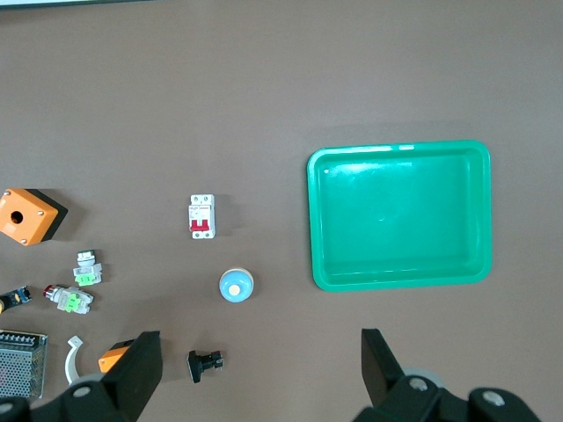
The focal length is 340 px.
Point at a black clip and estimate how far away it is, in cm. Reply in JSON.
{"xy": [204, 364], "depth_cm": 64.7}
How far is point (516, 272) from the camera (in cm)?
65.8
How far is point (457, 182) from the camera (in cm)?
64.1
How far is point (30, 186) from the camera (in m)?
0.637
